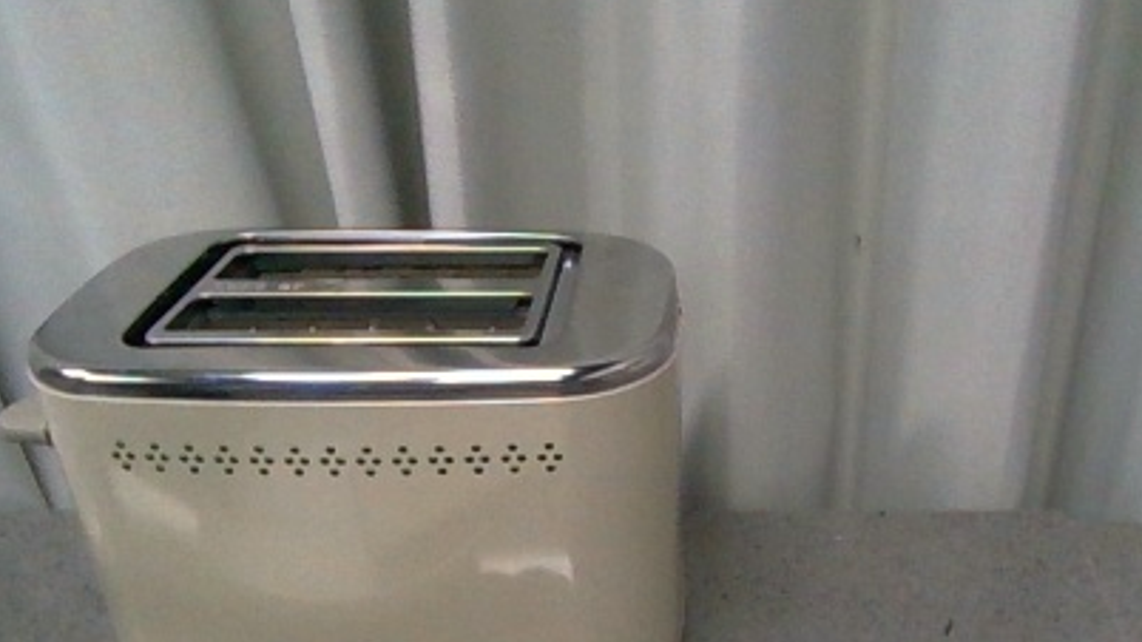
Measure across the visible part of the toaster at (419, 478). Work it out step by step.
Actual size ≈ 23.5 cm
Edges: (69, 478), (677, 478)
Size in pixels = 677 − 69 = 608 px
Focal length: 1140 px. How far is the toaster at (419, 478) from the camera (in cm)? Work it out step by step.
Depth = focal length × actual size ÷ size in pixels = 1140 × 23.5 ÷ 608 = 44.1 cm
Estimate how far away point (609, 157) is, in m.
0.618
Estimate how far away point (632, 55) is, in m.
0.583
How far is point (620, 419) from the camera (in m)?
0.421
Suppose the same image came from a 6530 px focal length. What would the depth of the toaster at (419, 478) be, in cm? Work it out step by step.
Depth = focal length × actual size ÷ size in pixels = 6530 × 23.5 ÷ 608 = 252.4 cm
